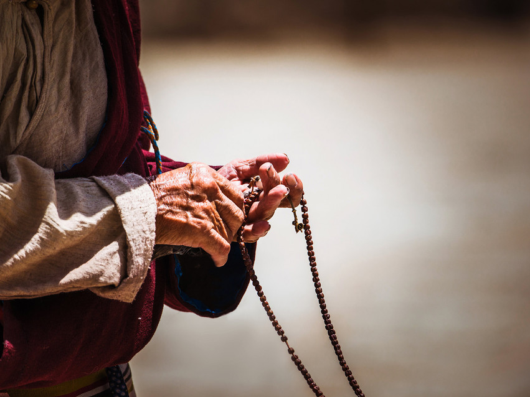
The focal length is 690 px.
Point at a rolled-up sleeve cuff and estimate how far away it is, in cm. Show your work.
Location: (135, 230)
Opposite edges: (130, 301), (132, 174)
Span in the image = sqrt((132 - 130)**2 + (301 - 174)**2) = 127 px
Actual span ~ 12.8 cm
Distance = focal length * actual span / span in the image = 690 * 12.8 / 127 = 69.5 cm
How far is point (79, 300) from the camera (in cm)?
75.1
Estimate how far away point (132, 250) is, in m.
0.681
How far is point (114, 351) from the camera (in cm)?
78.5
